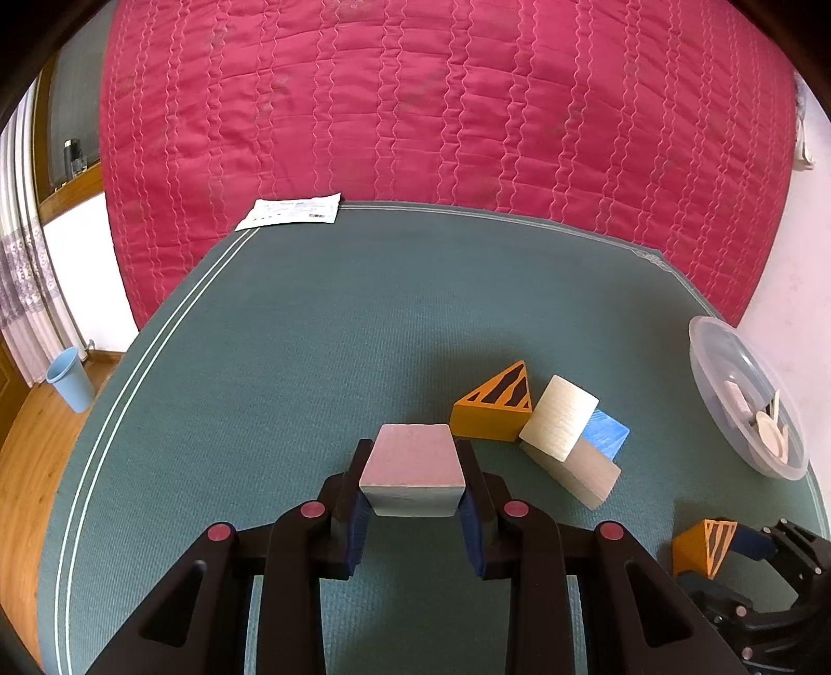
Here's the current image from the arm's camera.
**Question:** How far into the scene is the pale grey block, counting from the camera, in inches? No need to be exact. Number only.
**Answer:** 4

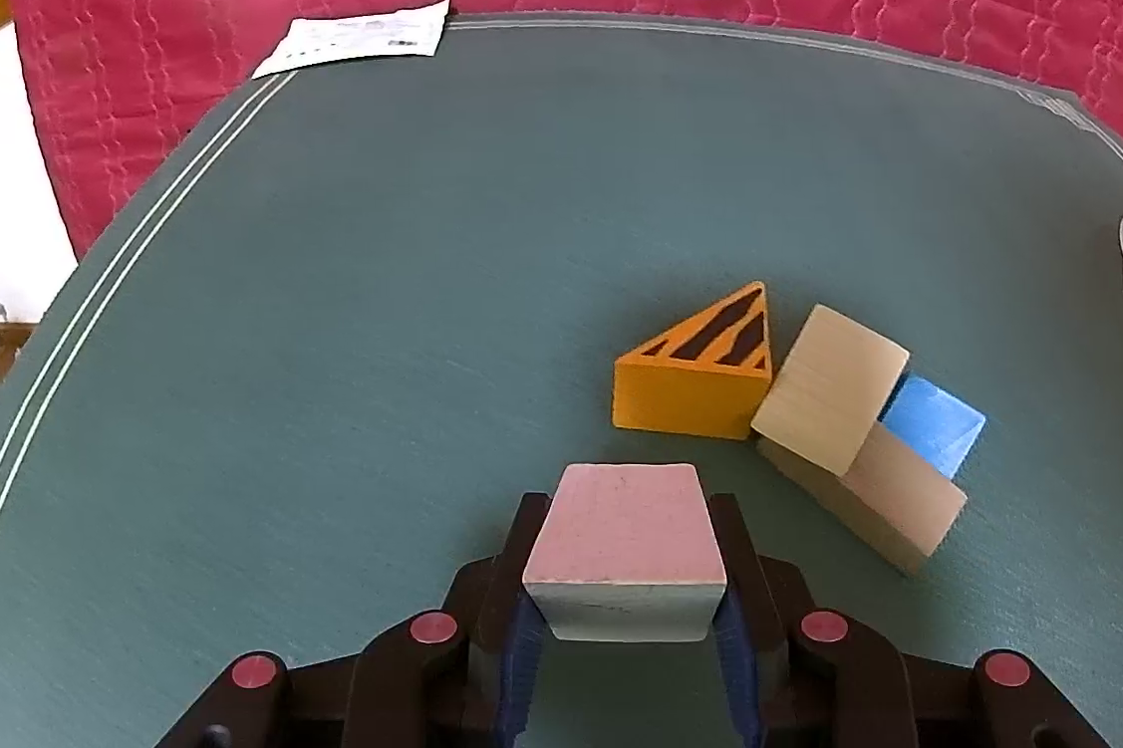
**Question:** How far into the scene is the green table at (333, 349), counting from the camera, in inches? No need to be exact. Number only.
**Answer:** 8

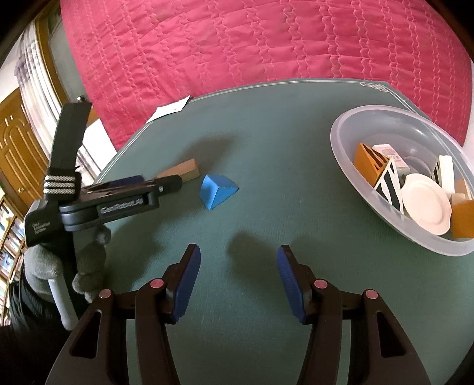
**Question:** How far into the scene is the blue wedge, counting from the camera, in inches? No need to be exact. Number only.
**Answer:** 7

